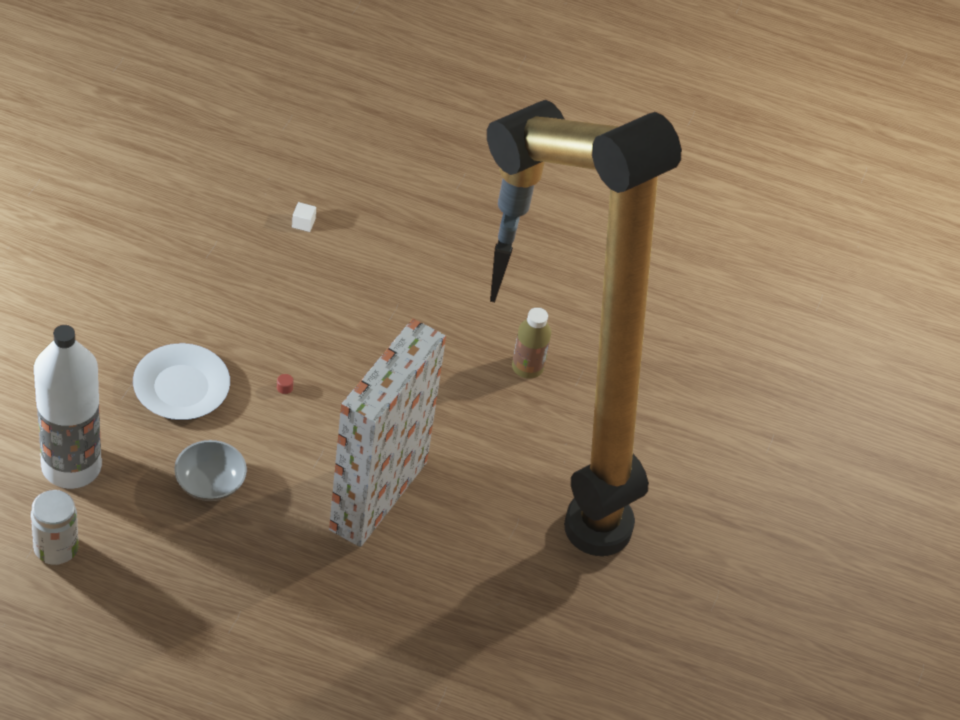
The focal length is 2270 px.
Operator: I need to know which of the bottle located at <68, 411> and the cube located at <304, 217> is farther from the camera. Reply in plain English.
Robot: The farther one is the cube.
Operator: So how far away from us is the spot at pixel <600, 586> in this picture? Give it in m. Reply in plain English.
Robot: Estimated at 3.35m.
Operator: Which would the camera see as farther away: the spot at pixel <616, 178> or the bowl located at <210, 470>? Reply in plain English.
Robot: The more distant is the bowl located at <210, 470>.
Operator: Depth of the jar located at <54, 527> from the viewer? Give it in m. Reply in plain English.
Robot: I'd estimate 3.20m.
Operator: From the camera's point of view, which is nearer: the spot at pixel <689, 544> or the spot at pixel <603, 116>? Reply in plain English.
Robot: The spot at pixel <689, 544> is closer to the camera.
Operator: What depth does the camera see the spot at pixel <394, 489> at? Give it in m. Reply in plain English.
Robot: The depth is 3.37m.
